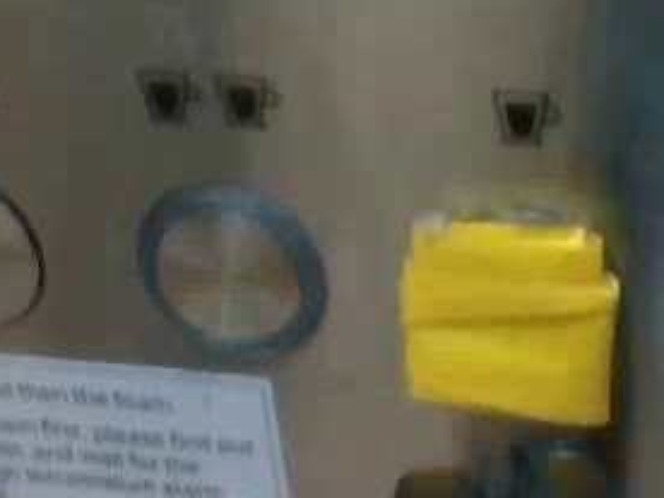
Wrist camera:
Determine whether the surface at (212, 350) is positioned at a distance of less than 9 cm from the camera. Write 1 for yes and 0 for no.
0
From this vantage point, how far off is the yellow button at (511, 318), in centimetres?
Looks like 13.7 cm.
At what distance from the camera does the surface at (256, 224) appear, in centimetres?
That's 14.6 cm.
What is the depth value of the surface at (217, 145), in centimetres?
The camera is 14.3 cm from the surface at (217, 145).
The surface at (268, 200) vs the surface at (32, 455): is the first one farther from the camera? Write 1 for yes and 0 for no.
0
